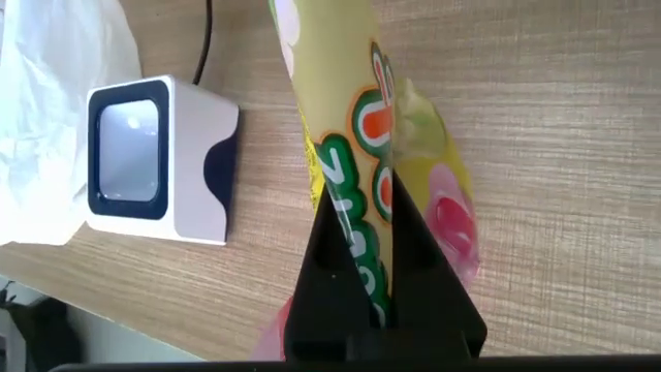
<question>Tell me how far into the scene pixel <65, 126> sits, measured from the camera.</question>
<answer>26.2 cm.</answer>
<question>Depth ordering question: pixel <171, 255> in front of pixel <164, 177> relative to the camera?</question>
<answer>No.</answer>
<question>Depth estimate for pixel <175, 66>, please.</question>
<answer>30.4 cm.</answer>
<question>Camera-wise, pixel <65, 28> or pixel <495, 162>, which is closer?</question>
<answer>Pixel <495, 162>.</answer>
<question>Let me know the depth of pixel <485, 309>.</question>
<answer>17.6 cm.</answer>
